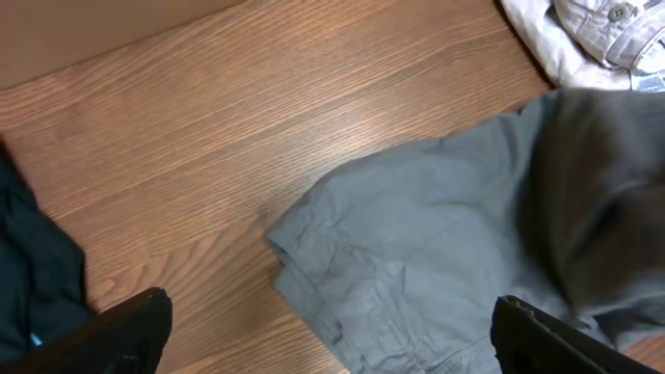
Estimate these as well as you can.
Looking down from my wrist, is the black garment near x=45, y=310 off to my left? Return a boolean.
True
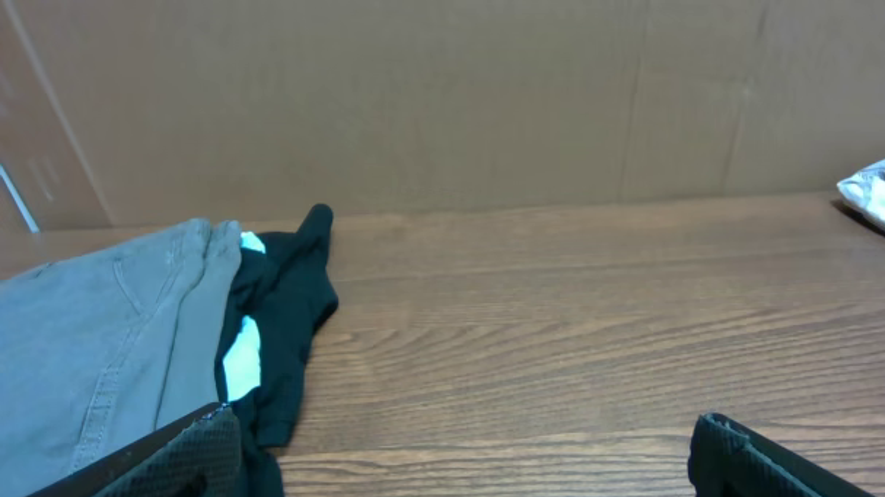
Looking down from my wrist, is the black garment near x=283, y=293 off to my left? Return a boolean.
True
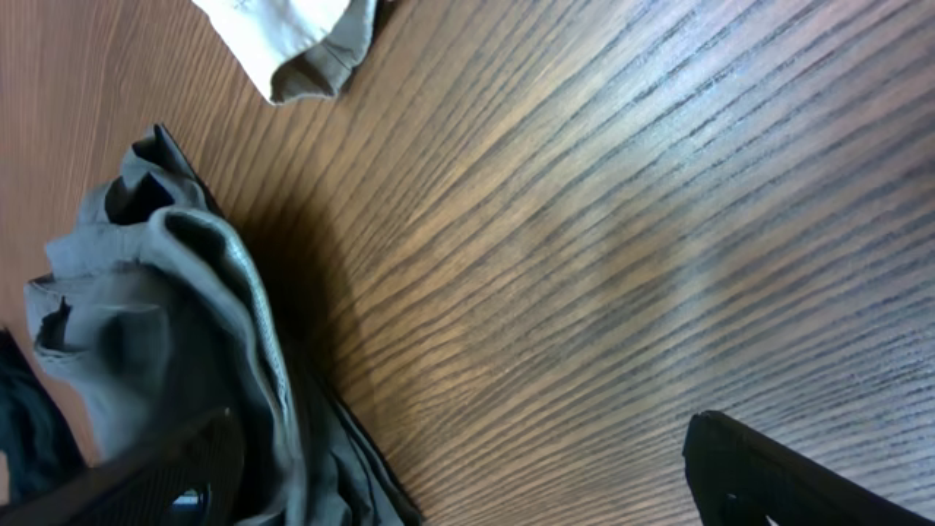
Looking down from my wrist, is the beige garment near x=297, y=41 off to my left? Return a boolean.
True
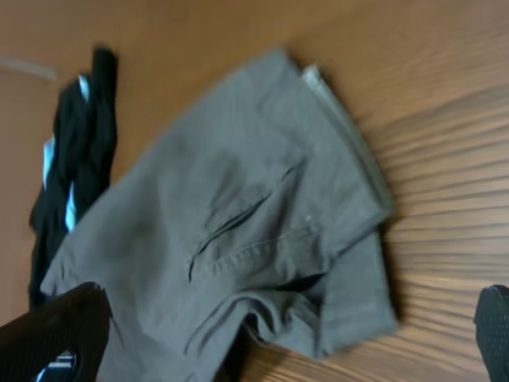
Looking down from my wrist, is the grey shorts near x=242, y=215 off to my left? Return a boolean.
True
